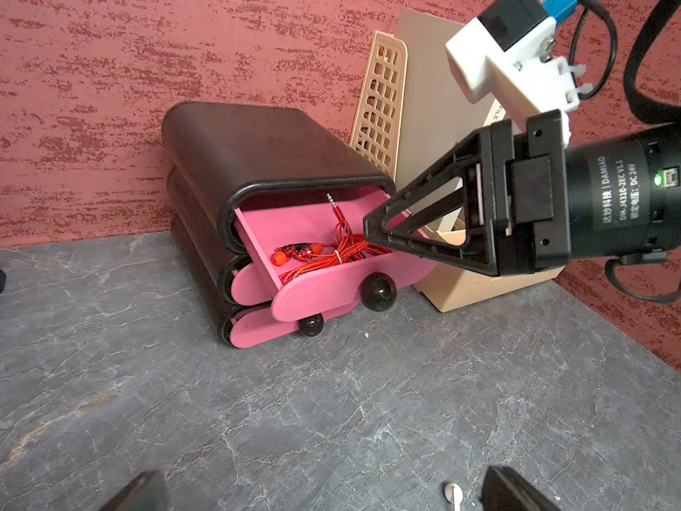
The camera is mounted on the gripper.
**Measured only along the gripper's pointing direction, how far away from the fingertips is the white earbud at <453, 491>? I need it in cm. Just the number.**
13.6

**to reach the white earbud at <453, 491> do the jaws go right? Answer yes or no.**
Yes.

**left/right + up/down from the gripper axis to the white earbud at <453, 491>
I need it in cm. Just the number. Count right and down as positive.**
11.7, 20.1

